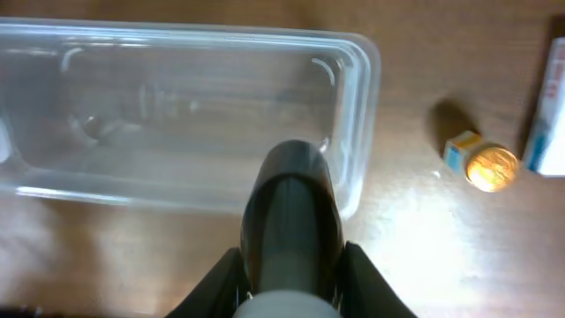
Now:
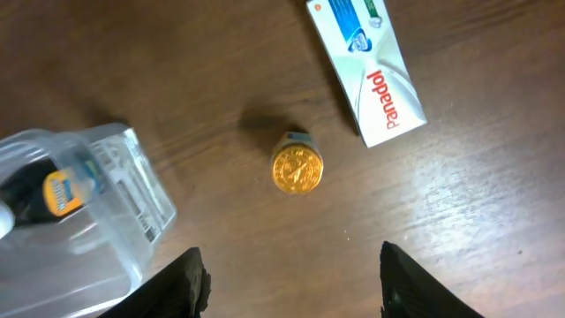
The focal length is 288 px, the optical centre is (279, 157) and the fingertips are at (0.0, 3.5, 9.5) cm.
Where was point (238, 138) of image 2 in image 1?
[426, 117]
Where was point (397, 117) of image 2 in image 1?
out of view
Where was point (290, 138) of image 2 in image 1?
[485, 139]
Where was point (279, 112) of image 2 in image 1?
[471, 112]
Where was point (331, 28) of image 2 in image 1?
out of view
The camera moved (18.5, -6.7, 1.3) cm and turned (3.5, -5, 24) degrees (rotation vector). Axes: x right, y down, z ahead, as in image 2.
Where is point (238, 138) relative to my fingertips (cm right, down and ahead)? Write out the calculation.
Match in image 1: (426, 117)
Lens distortion: small
Without the rotation = (426, 117) rotated by (-3.5, 5, -24) degrees = (429, 70)
Disparity in x = 429 − 238 = 191 px
Pixels from centre = 429 − 279 = 150 px
Depth = (focal length × move right − pixels from centre × move ahead) ÷ disparity = (288 × 18.5 − 150 × 1.3) ÷ 191 = (5328 − 195) ÷ 191 = 5133 ÷ 191 = 26.9 cm
Right of the camera = (x − centre x) × depth ÷ focal length = (238 − 279) × 26.9 ÷ 288 = -3.8 cm
Down from the camera = (y − centre y) × depth ÷ focal length = (138 − 157) × 26.9 ÷ 288 = -1.8 cm
From the fingertips = (right, down, depth) − fingertips = (-3.8, -1.8, 26.9) − (0.0, 3.5, 9.5) = (-3.8, -5.3, 17.4) cm
If I closed now, would that point be between the fingertips? no
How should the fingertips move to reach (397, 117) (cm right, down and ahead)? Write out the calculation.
Match in image 1: out of view, so can't triangulate
Depth ≈ 22.7 cm
Right of the camera = (x − centre x) × depth ÷ focal length = (397 − 279) × 22.7 ÷ 288 = 9.3 cm
Down from the camera = (y − centre y) × depth ÷ focal length = (117 − 157) × 22.7 ÷ 288 = -3.2 cm
From the fingertips = (right, down, depth) − fingertips = (9.3, -3.2, 22.7) − (0.0, 3.5, 9.5) = (9.3, -6.7, 13.2) cm
If I closed now, would that point be between the fingertips? no
